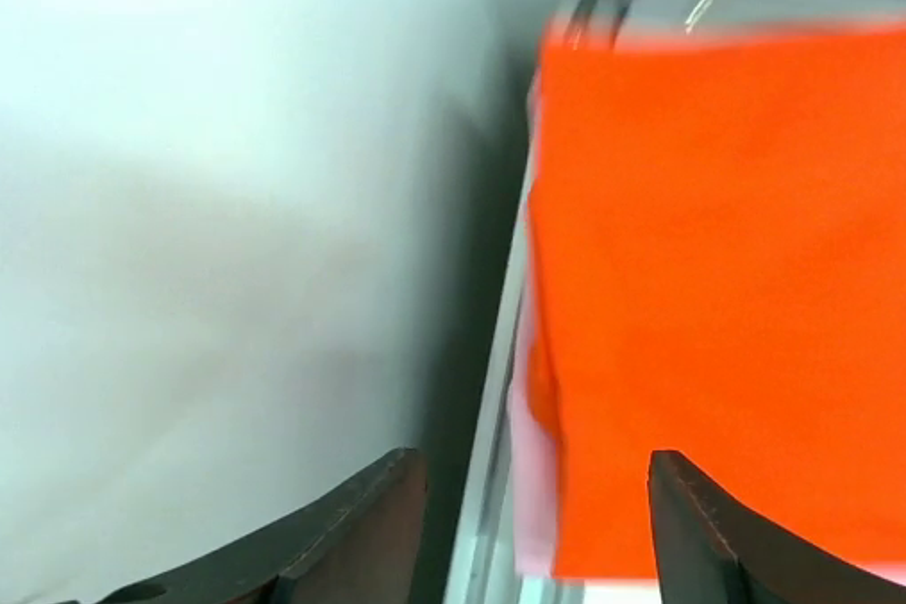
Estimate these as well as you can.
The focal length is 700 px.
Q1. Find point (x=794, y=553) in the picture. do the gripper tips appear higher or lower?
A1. Higher.

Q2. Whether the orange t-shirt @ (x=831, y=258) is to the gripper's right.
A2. Yes.

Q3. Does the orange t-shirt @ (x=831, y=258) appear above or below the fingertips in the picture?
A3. Above.

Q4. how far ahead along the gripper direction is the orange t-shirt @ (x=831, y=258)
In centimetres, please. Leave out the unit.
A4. 10.3

